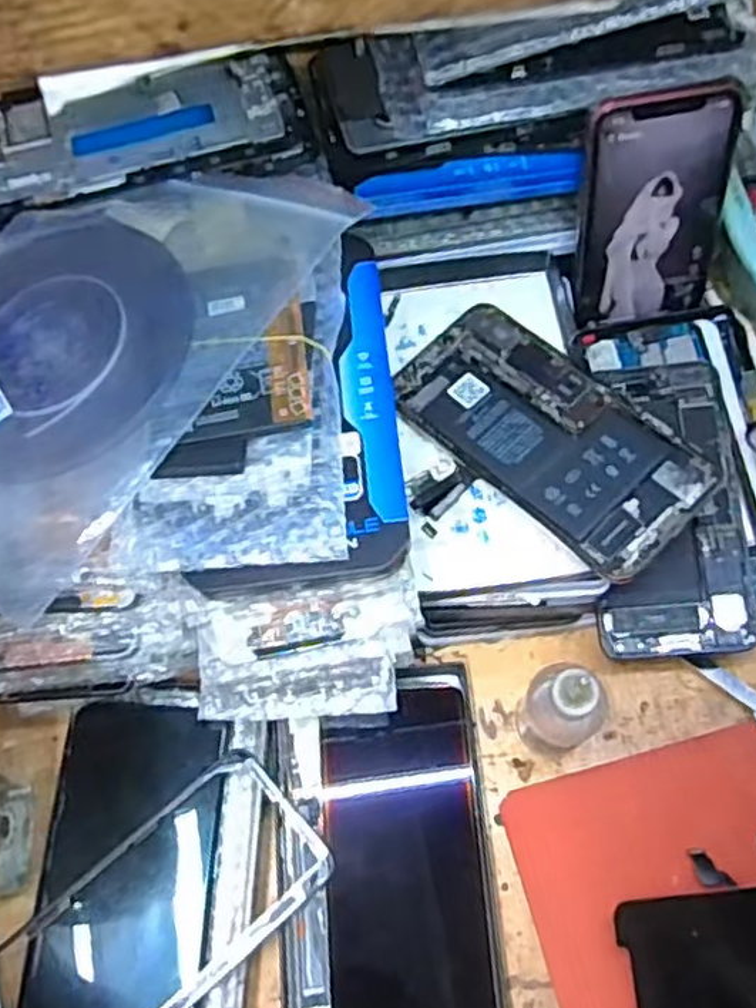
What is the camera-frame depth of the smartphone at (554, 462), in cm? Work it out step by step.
Edges: (420, 351), (677, 536)
True span parallel to the image plane: about 15.3 cm
Span in pixels = sqrt((677 - 420)^2 + (536 - 351)^2) = 317 px
Focal length: about 860 px
Depth = focal length * true span / span in pixels = 860 * 15.3 / 317 = 41.5 cm
